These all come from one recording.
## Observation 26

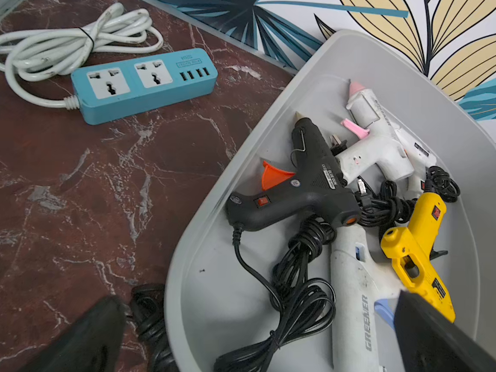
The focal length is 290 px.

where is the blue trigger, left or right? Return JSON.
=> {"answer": "right"}
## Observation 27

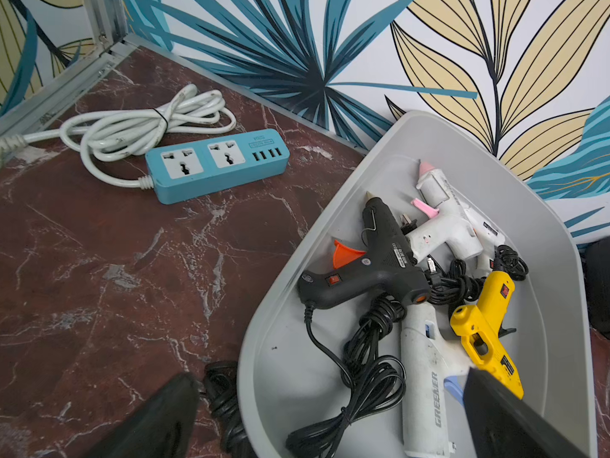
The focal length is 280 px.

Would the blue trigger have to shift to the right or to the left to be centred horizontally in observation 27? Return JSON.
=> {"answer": "left"}
